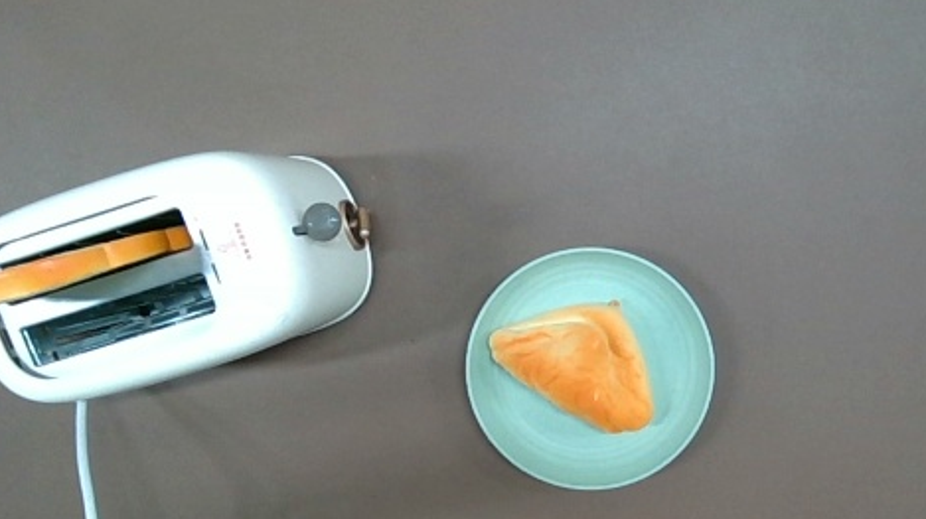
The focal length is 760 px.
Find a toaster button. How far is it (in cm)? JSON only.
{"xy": [320, 222], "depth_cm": 48.2}
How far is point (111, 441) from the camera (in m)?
0.660
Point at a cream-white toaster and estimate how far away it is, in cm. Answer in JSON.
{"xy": [275, 271], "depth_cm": 46.6}
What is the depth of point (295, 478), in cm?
66.0
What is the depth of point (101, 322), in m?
0.493
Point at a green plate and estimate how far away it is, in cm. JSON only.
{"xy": [520, 425], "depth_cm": 63.5}
